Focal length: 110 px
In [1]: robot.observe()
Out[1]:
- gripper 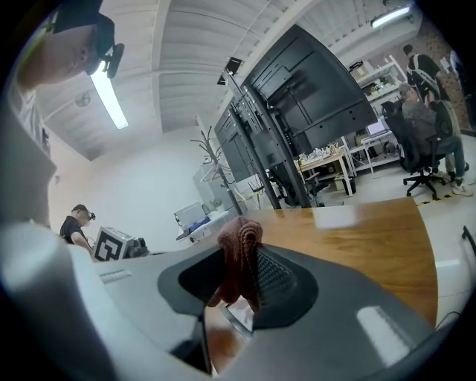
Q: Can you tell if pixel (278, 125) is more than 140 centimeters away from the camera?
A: no
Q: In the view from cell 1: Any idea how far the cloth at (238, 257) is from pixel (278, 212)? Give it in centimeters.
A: about 59.1 centimeters
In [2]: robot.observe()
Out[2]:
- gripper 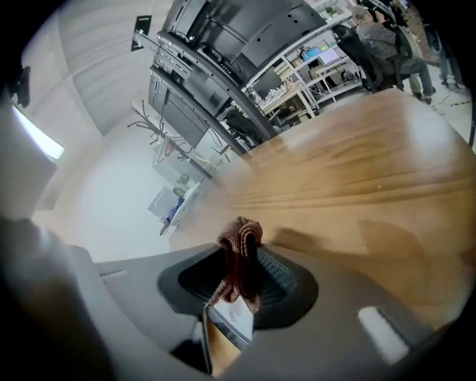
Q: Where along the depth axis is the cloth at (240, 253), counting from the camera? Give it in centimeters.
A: about 9.6 centimeters
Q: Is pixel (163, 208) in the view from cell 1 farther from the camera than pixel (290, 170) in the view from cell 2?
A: yes
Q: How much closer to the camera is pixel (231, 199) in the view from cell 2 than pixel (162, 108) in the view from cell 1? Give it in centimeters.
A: 123.9 centimeters
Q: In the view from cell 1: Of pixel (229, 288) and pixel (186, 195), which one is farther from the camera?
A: pixel (186, 195)
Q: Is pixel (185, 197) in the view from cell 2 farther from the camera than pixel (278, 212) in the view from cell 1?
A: yes
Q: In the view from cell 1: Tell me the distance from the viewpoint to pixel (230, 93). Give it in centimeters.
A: about 183.6 centimeters
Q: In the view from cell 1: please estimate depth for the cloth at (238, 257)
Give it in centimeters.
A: about 9.4 centimeters
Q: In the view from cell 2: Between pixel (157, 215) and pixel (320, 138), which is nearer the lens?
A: pixel (320, 138)
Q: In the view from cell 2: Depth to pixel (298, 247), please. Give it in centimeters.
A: about 11.5 centimeters
